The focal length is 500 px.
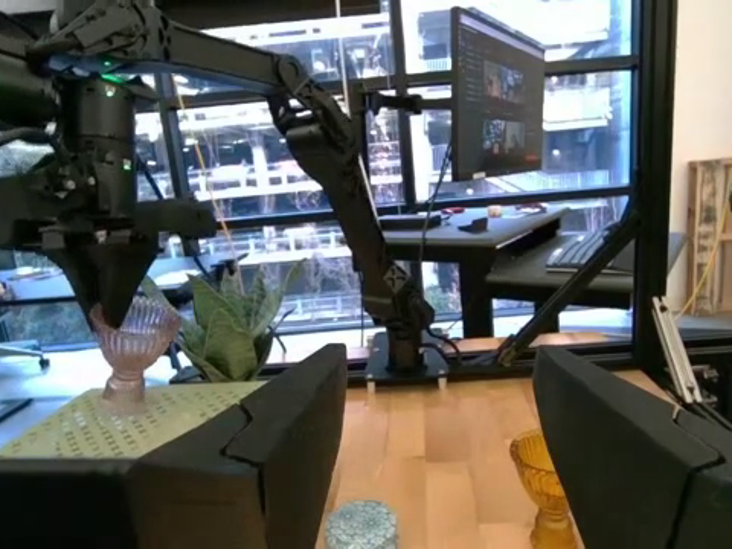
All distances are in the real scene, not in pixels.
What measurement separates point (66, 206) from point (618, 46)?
11.386 feet

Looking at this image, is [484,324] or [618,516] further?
[484,324]

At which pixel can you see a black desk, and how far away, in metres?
(513,229), 1.217 metres

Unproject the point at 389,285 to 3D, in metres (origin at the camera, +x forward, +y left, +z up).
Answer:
(0.698, -0.034, -0.016)

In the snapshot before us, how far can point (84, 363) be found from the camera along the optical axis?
3.349m

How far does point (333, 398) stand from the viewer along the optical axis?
0.090 metres

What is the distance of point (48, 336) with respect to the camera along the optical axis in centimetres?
353.1

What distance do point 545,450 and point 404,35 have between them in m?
3.155

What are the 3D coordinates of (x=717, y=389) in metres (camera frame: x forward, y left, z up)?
(0.703, -0.527, -0.173)

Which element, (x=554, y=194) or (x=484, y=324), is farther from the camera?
(x=554, y=194)

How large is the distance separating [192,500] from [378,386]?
0.717m

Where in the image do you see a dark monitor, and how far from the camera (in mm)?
[494, 92], 1206 mm

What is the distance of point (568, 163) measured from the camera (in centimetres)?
316.5

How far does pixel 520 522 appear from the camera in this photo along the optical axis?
43.8 centimetres

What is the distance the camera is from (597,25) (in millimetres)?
2978

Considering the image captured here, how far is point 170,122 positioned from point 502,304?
9.503 feet

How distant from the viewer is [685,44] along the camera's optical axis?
8.798 feet

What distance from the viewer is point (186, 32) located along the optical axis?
0.454m

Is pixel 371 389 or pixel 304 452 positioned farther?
pixel 371 389
